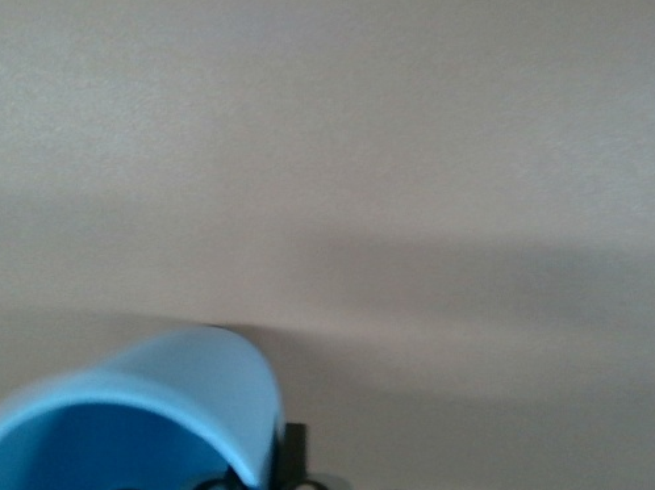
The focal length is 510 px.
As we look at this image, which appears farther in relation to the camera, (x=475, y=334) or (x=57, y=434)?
(x=475, y=334)

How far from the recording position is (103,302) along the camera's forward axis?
0.218 meters

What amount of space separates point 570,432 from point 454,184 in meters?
0.124

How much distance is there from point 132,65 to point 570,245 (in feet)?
0.641

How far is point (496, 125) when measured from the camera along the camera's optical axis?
8.29 inches

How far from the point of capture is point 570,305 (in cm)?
22.0

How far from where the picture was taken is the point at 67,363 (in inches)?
8.70

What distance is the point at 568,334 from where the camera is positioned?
221 mm

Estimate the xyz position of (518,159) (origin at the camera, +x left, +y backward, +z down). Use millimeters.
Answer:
(-78, -212, -35)

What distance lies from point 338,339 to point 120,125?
12.8 cm

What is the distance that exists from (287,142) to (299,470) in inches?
5.13

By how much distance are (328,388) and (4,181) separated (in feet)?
0.541

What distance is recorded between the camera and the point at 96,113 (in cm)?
20.8

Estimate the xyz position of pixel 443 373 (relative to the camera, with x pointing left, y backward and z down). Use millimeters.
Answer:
(-51, -223, 57)

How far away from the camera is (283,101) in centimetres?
20.9

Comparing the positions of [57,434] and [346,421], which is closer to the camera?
[57,434]

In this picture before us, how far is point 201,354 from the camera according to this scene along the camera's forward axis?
6.87 inches

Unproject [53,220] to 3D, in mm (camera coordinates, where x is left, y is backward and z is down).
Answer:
(117, -213, -11)

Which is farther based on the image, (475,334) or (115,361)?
(475,334)

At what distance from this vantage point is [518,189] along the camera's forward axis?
8.42 inches

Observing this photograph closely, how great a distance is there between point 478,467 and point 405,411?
0.043 metres
